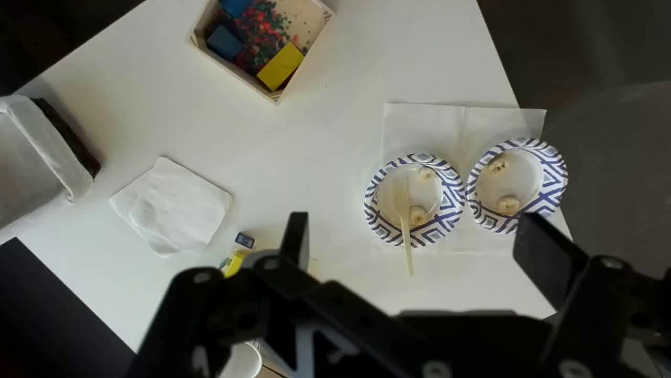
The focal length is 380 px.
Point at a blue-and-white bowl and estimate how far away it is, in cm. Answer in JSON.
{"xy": [551, 182], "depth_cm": 58.4}
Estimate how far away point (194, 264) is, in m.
0.631
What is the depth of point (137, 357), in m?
0.080
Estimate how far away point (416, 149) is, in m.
0.575
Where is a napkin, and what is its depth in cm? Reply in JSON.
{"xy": [171, 205], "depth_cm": 59.0}
